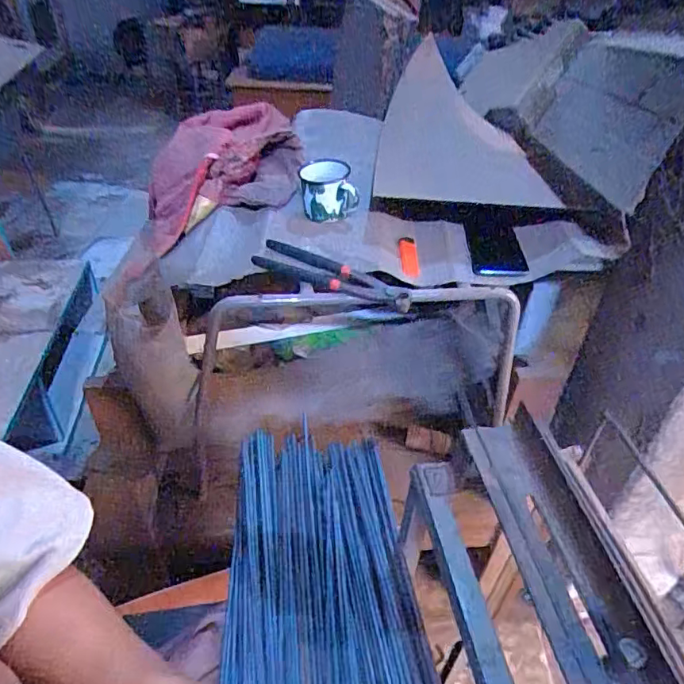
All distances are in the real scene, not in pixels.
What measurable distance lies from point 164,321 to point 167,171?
0.335 m

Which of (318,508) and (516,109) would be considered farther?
(516,109)

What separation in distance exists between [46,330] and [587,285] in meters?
1.358

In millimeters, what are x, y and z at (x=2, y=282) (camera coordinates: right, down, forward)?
(-986, -172, 1549)

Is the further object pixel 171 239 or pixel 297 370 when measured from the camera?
pixel 297 370

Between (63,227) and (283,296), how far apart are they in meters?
2.344

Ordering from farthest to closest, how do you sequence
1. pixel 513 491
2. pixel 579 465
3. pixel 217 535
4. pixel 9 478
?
pixel 217 535
pixel 579 465
pixel 513 491
pixel 9 478

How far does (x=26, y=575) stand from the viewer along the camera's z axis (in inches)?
12.39

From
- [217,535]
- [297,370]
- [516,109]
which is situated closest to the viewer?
[217,535]

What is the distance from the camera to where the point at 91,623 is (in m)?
0.322

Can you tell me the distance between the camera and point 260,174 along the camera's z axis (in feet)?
3.037

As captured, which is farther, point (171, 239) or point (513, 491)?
point (171, 239)

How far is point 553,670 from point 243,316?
0.953 meters

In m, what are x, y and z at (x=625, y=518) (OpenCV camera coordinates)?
(0.475, 0.296, 0.893)

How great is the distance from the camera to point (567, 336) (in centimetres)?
120.8

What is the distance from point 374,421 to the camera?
1.061 meters

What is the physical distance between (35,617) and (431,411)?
80.2 centimetres

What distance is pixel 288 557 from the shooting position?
61.5 cm

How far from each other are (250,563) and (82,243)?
2.264 m

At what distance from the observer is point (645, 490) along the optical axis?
33.48 inches

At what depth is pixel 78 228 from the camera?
2.522 metres

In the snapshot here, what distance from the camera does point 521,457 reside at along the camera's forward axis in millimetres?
479

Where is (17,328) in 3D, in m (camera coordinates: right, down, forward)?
(-0.884, -0.038, 1.451)
